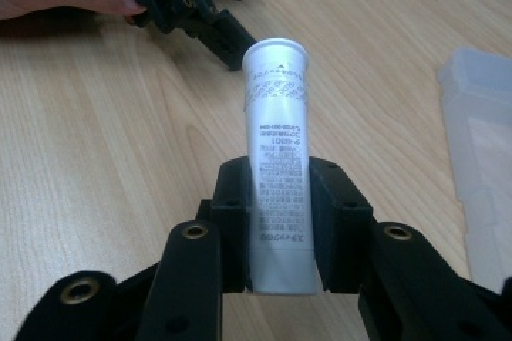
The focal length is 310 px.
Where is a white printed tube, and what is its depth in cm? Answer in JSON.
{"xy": [275, 60], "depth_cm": 11.5}
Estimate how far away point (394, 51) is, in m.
0.250
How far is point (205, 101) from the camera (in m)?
0.195
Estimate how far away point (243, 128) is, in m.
0.188
